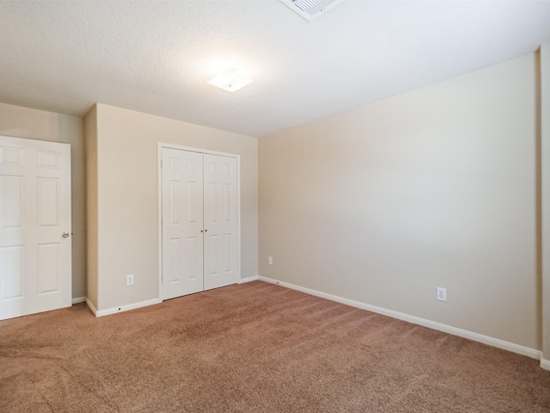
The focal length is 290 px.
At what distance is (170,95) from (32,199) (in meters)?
2.05

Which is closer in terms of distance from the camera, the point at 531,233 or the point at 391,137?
the point at 531,233

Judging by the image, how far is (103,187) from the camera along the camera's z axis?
10.5ft

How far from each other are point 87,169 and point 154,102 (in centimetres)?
132

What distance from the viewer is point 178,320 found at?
3052 mm

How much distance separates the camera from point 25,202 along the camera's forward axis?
3172 millimetres

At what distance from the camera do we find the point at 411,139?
3.04m

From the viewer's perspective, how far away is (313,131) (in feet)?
13.1

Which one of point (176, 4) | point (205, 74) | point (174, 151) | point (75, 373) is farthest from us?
point (174, 151)

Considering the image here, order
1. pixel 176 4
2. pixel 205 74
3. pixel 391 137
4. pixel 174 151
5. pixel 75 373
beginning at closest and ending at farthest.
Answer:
pixel 176 4 → pixel 75 373 → pixel 205 74 → pixel 391 137 → pixel 174 151

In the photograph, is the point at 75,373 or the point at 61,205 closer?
the point at 75,373

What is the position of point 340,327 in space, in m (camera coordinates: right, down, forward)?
(0.66, 1.22, 2.92)

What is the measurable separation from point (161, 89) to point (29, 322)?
2824 mm

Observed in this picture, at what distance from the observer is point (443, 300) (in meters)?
2.84

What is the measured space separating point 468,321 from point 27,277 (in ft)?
15.2

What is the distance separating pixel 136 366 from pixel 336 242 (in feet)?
8.34

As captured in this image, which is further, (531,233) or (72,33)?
(531,233)

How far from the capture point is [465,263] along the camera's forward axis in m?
2.70

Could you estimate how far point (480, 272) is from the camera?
2.62 meters

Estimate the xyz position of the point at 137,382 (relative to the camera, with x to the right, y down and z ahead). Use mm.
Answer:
(-957, 1223, 1956)

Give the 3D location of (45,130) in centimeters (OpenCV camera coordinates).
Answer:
(-279, -93, 337)

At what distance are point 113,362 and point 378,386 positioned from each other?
6.51 ft

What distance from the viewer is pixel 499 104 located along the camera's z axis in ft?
8.31
